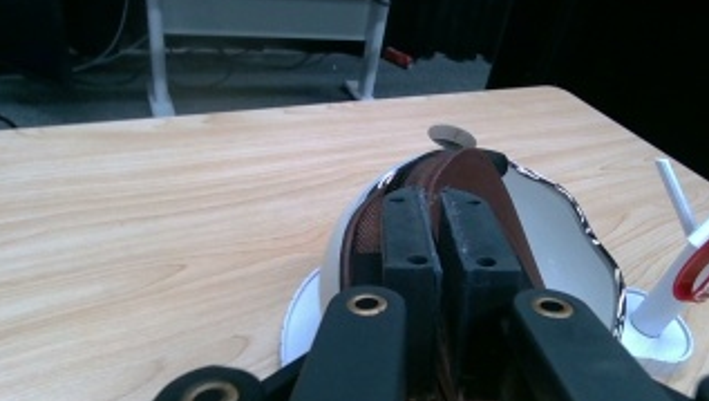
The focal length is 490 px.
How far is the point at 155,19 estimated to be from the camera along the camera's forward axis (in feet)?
4.711

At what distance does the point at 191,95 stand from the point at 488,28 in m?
1.463

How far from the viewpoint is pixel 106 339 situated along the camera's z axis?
0.816 ft

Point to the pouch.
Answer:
[457, 171]

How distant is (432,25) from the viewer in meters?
2.199

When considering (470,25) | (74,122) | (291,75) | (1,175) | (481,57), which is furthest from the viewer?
(481,57)

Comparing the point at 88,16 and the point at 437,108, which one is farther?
the point at 88,16

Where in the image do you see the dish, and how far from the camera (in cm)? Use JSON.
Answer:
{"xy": [562, 236], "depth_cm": 23.5}

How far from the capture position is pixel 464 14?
2.223 m

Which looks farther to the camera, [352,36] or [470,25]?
[470,25]

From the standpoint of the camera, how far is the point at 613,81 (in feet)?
3.906

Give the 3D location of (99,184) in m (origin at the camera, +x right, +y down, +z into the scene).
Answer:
(-0.173, -0.011, 0.339)

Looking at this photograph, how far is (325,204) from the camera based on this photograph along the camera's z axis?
0.363 meters

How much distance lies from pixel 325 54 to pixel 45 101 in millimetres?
1116

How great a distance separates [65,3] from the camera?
1.541m

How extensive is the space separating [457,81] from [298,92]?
0.832 meters

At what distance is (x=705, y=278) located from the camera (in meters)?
0.234

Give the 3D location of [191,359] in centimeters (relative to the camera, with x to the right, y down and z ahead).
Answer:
(-8.1, 8.0, 24.7)

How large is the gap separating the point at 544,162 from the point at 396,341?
1.491 feet
